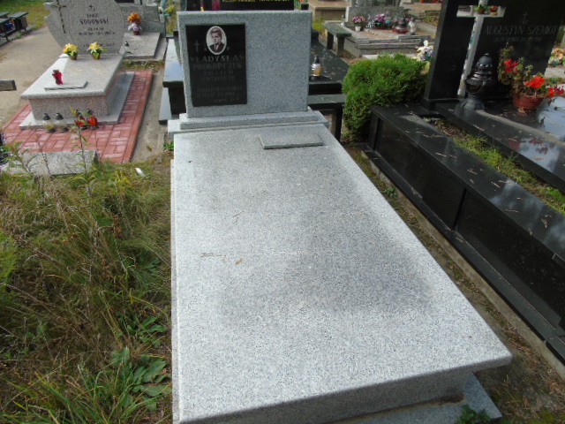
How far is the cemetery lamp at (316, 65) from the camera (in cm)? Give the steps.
Edges: (316, 54), (316, 77)
True span ~ 27.5 cm
Apparent span = 77 - 54 = 23 px
Focal length ~ 410 px
Depth = focal length * true span / apparent span = 410 * 27.5 / 23 = 490.2 cm
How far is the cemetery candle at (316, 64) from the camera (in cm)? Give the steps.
Edges: (316, 54), (316, 77)
True span ~ 27.5 cm
Apparent span = 77 - 54 = 23 px
Depth = focal length * true span / apparent span = 410 * 27.5 / 23 = 490.2 cm
